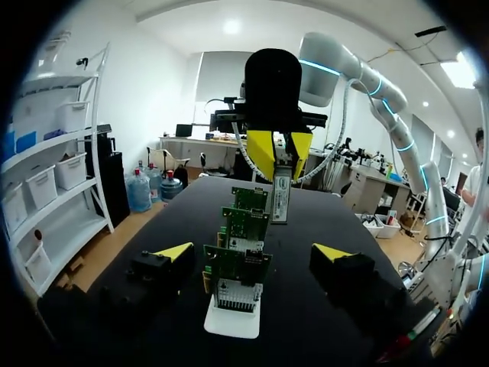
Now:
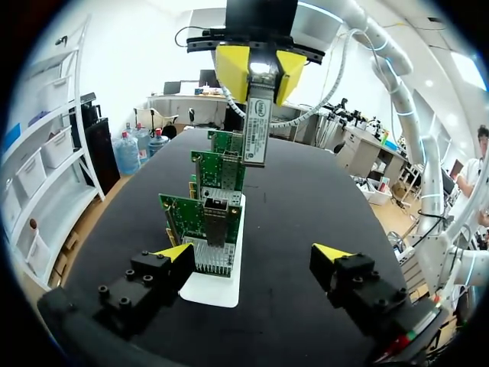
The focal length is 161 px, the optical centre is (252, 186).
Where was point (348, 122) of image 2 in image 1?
[353, 162]
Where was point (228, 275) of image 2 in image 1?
[251, 311]
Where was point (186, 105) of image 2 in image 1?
[198, 149]
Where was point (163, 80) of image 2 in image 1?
[175, 122]
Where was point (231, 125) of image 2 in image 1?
[240, 170]
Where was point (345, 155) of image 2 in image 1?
[352, 195]
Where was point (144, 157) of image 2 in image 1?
[155, 196]
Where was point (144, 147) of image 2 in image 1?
[156, 187]
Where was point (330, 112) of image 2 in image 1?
[335, 154]
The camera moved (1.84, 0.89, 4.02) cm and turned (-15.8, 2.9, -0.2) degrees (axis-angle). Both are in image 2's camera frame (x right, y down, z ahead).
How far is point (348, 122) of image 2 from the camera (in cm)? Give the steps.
In image 1: (353, 162)
Lens distortion: too large to triangulate
Depth ~ 175.5 cm
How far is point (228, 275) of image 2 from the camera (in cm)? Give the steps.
In image 1: (251, 311)
Lens distortion: too large to triangulate
Depth ~ 17.1 cm
